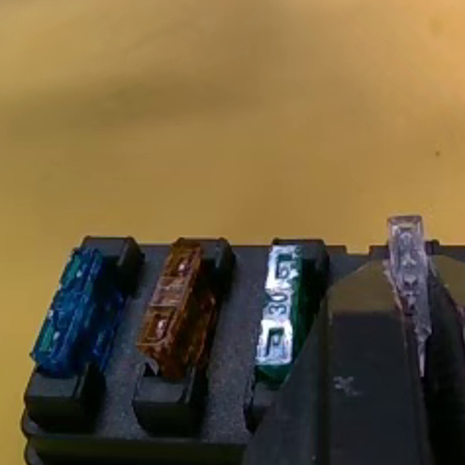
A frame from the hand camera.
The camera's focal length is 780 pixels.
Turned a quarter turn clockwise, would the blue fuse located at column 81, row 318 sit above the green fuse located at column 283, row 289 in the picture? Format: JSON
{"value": "yes"}
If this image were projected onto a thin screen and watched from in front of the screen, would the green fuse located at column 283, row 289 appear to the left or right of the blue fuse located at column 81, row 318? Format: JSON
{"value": "right"}
